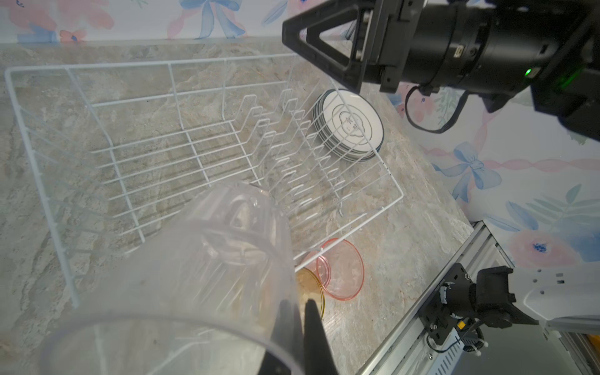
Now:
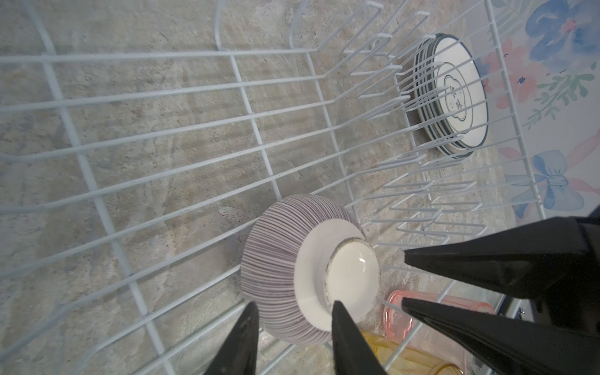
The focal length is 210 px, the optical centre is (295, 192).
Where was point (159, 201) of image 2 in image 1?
[153, 200]
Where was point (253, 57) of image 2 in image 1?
[202, 129]
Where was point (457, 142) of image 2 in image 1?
[355, 150]
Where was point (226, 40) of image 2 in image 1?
[187, 125]
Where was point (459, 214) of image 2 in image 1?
[379, 201]
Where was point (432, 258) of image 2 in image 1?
moved
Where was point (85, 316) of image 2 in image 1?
[120, 248]
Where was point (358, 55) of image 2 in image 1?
[272, 114]
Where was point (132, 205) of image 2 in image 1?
[141, 202]
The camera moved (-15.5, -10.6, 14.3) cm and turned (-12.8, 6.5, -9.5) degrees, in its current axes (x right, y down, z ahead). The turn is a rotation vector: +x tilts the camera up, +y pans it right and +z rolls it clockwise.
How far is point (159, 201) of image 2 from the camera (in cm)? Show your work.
Same point in image 1: (153, 200)
Lens distortion: small
Without the rotation = (153, 200) rotated by (12.8, -6.5, 9.5) degrees = (115, 122)
Shift in y = 122 - 201 = -79 px
Pixels from centre = 122 - 192 = -70 px
Depth = (focal length × move down - pixels from centre × move ahead) / shift = (210 × (-10.6) - (-70) × 14.3) / (-79) = (-2226 - (-1001)) / (-79) = -1225 / (-79) = 15.5 cm
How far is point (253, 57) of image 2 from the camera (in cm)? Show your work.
Same point in image 1: (202, 129)
Lens distortion: small, but non-square pixels can throw off triangulation
Depth ≈ 20.8 cm
